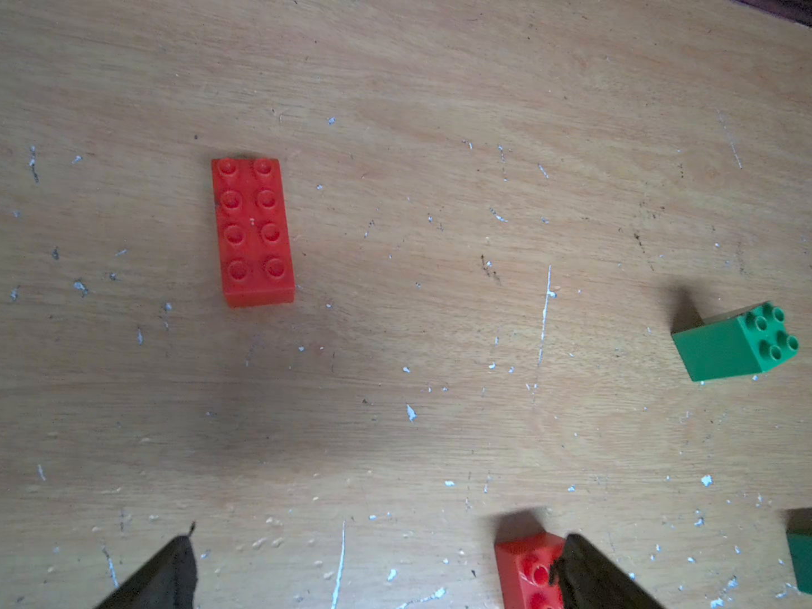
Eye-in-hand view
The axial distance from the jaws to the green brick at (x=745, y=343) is 13 centimeters.
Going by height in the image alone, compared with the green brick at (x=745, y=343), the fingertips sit lower.
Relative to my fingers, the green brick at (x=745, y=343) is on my right.
